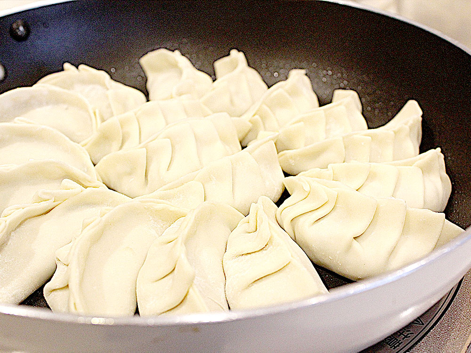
<question>Checking: how far is the uncooked gyoza dumpling located at (358, 228) from my camera right now (inches)?</question>
<answer>11.9</answer>
<question>How far apart, point to point, are the uncooked gyoza dumpling located at (358, 228) and pixel (345, 121) (inches)?</question>
<answer>3.7</answer>
<question>how far is it pixel (50, 256) to pixel (252, 131)
(in inches)</question>
<answer>5.3</answer>
<question>From where this photo was taken, how far away is pixel (345, 121) (inches)?</question>
<answer>15.0</answer>
